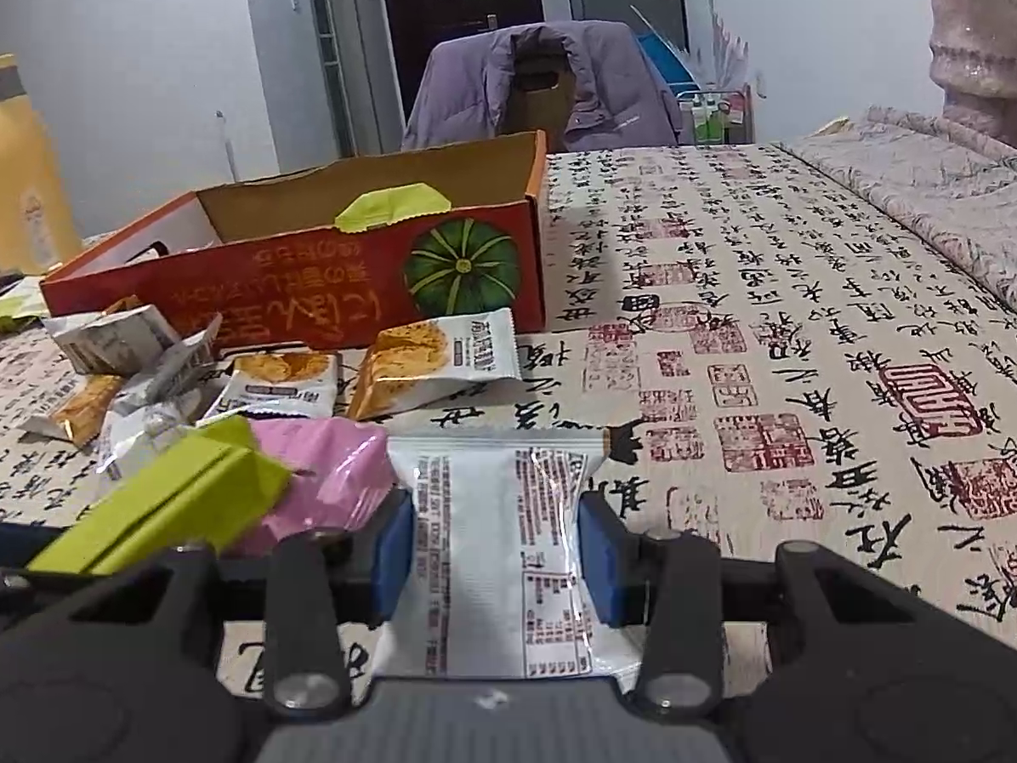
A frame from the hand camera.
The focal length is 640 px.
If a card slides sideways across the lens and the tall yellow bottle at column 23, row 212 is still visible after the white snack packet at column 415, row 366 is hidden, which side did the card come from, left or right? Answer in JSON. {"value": "right"}
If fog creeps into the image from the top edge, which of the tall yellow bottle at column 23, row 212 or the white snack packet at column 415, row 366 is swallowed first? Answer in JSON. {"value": "the tall yellow bottle"}
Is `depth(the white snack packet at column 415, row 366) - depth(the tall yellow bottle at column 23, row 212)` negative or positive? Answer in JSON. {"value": "negative"}
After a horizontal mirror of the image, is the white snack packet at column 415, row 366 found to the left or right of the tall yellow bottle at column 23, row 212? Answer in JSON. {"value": "left"}
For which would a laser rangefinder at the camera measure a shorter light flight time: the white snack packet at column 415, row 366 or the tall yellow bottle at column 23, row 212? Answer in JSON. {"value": "the white snack packet"}
